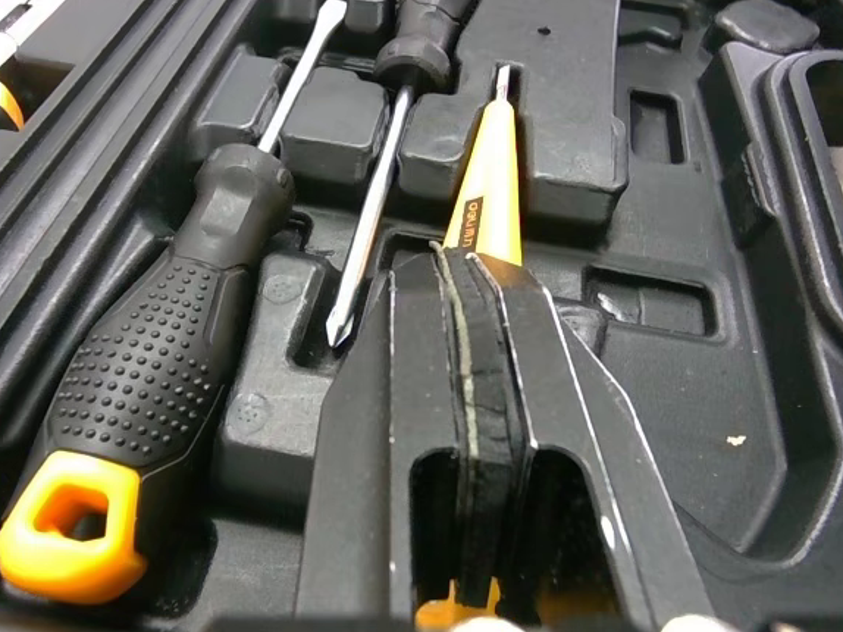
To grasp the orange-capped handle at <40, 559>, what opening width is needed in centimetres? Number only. 1.7
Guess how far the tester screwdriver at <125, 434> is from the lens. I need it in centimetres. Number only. 9.0
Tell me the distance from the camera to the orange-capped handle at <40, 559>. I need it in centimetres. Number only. 7.8
